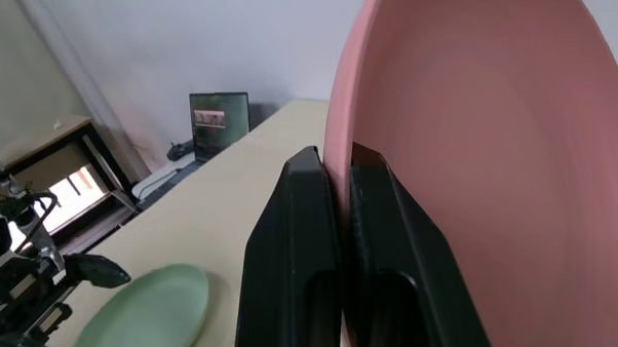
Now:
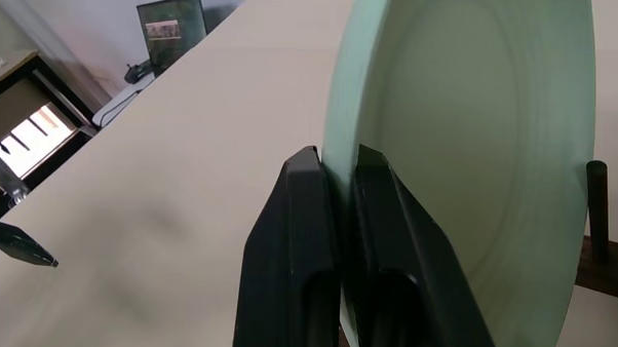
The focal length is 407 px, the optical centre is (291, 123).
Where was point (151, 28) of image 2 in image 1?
[199, 114]
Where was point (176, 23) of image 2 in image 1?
[222, 114]
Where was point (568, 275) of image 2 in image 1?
out of view
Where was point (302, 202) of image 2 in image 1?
on the gripper
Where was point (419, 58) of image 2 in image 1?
hidden
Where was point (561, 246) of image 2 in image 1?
out of view
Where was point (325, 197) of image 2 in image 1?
on the gripper
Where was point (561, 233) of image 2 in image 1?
out of view
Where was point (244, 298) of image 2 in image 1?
on the gripper
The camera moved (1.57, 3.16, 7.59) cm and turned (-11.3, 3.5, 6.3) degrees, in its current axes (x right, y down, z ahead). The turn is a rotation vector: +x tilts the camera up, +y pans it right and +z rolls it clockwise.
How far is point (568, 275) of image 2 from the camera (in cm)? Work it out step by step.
Match in image 1: out of view, so can't triangulate
Depth by eye ≈ 17.1 cm
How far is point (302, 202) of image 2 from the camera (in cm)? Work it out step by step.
Match in image 1: it moves with the camera, so can't triangulate
Depth by eye ≈ 6.9 cm
